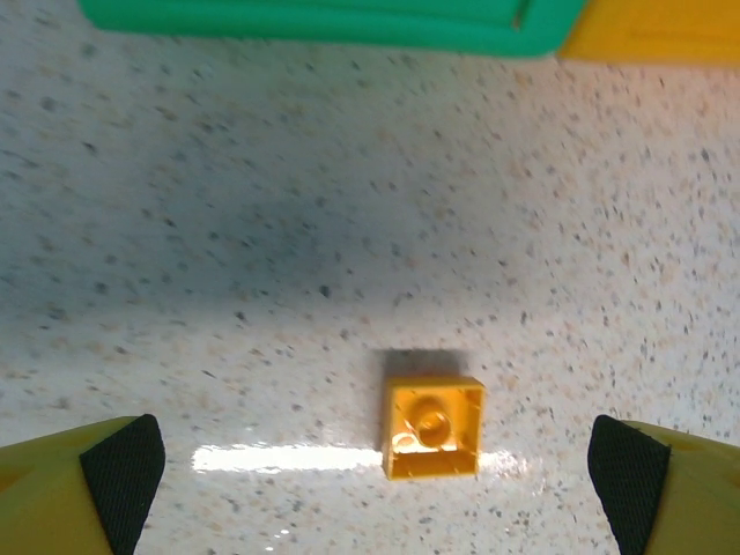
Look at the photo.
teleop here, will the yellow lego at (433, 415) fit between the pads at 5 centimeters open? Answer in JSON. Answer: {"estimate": true}
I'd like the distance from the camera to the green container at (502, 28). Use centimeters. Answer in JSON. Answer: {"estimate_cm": 11.5}
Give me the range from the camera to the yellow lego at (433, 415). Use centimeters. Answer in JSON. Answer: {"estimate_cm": 15.1}
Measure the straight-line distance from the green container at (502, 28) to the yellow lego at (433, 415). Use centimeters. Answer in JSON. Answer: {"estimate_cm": 11.7}
